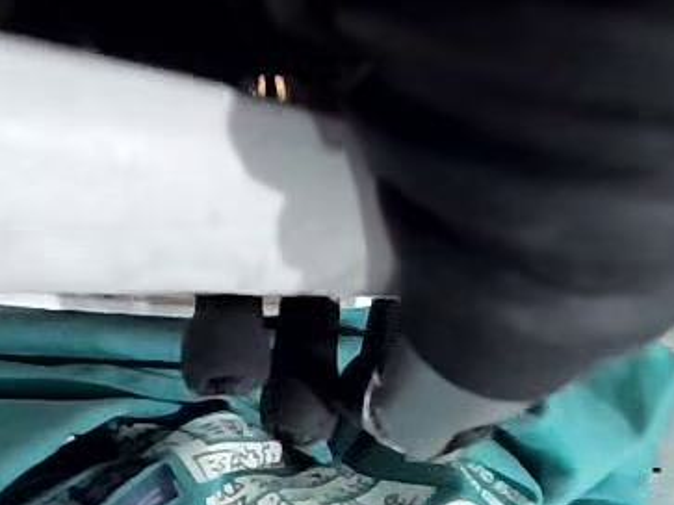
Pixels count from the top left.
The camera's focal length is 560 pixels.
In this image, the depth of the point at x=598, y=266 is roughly five centimetres.
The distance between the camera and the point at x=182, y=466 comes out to thirteen centimetres.
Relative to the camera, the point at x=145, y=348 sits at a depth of fourteen centimetres.
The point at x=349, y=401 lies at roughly eleven centimetres from the camera.
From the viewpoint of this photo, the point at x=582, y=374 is seven centimetres away.
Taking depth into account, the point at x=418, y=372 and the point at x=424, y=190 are three centimetres apart.
